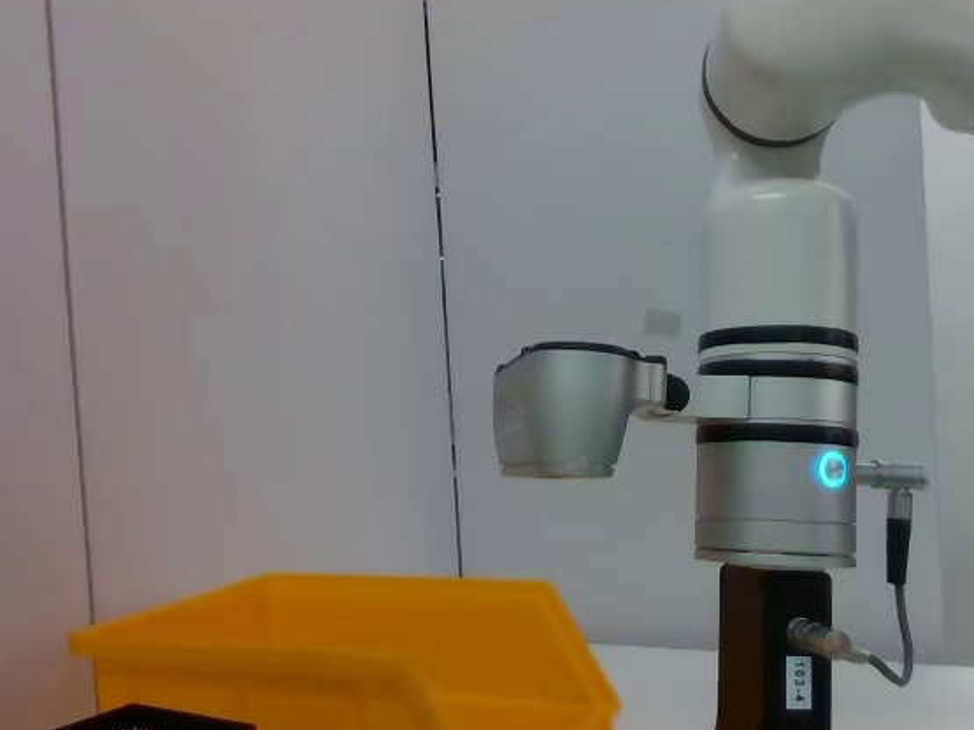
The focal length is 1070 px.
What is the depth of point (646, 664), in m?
0.786
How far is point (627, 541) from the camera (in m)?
0.878
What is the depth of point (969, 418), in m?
2.219
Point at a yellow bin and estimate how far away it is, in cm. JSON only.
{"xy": [408, 699], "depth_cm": 41.9}
